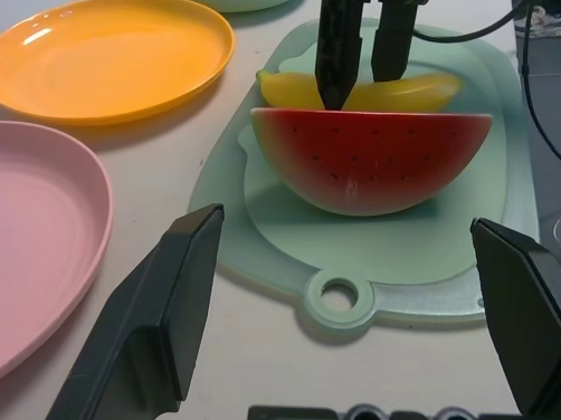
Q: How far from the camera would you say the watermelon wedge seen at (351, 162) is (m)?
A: Seen from the camera, the watermelon wedge seen at (351, 162) lies at a depth of 0.229 metres.
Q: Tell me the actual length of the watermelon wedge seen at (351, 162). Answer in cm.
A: The length of the watermelon wedge seen at (351, 162) is about 10.8 centimetres.
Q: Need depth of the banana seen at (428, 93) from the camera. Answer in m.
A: The z-distance from the camera to the banana seen at (428, 93) is 0.319 metres.
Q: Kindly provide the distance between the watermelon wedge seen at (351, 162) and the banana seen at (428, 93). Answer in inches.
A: A string stretched from the watermelon wedge seen at (351, 162) to the banana seen at (428, 93) would measure 4.9 inches.
